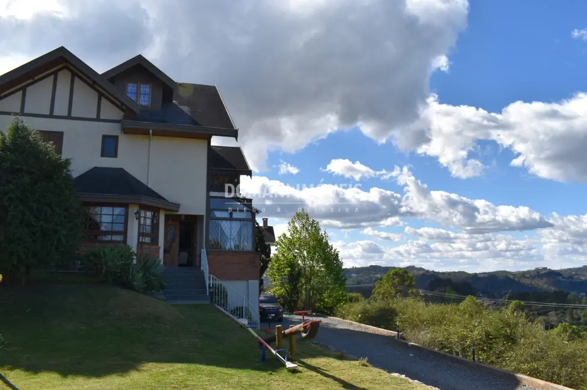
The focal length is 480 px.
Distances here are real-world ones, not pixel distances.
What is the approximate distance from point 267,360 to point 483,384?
4.56 m

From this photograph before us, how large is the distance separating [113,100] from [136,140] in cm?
187

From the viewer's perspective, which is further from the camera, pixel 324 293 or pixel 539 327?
pixel 324 293

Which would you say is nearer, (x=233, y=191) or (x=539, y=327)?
(x=539, y=327)

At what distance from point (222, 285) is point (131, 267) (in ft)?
14.6

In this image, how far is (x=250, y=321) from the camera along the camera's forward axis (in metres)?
18.1

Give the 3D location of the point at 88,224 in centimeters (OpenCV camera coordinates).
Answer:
(-761, 110, 1769)

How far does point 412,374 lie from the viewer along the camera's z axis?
10.5 metres

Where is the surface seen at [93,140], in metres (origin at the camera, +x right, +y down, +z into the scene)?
(-8.25, -2.27, 19.69)

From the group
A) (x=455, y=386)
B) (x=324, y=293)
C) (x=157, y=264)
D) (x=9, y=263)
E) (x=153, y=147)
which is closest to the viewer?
(x=455, y=386)

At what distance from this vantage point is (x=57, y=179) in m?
14.1

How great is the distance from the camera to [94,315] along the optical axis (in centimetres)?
1198

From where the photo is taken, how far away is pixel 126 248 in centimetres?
1580

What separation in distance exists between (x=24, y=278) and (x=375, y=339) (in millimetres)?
11040

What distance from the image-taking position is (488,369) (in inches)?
428

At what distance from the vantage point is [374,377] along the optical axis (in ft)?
28.4

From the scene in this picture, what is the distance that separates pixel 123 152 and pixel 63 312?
30.9 ft

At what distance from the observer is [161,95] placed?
71.0 feet

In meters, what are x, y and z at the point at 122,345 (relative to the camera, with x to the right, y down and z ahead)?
(-3.65, 3.21, 10.19)

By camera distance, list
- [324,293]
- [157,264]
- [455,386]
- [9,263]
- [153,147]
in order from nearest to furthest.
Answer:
[455,386], [9,263], [157,264], [153,147], [324,293]

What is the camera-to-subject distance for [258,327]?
56.3ft

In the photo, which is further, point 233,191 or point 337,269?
point 337,269

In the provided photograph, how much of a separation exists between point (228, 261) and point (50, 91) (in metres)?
10.0
